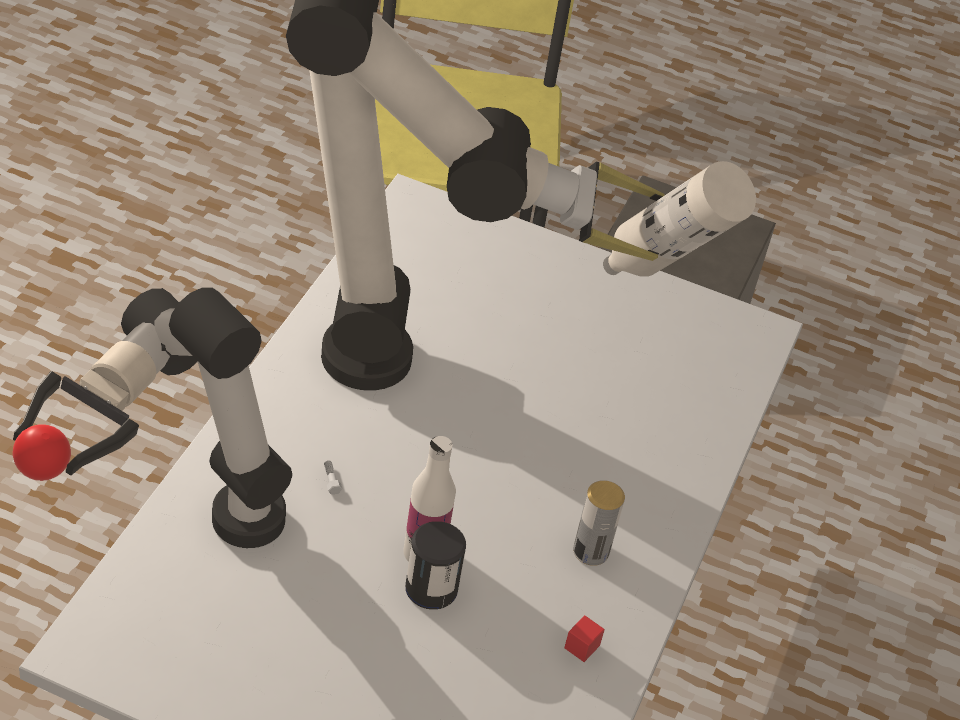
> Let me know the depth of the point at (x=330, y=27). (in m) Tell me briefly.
About 2.22 meters.
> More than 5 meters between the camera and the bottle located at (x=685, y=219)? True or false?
false
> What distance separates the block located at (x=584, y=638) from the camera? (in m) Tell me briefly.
Roughly 2.35 meters from the viewpoint.
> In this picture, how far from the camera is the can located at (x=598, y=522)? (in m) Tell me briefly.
Roughly 2.42 meters from the viewpoint.
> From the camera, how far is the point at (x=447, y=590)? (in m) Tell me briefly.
The camera is 2.38 meters from the point at (x=447, y=590).
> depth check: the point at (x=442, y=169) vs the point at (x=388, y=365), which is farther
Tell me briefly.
The more distant is the point at (x=442, y=169).
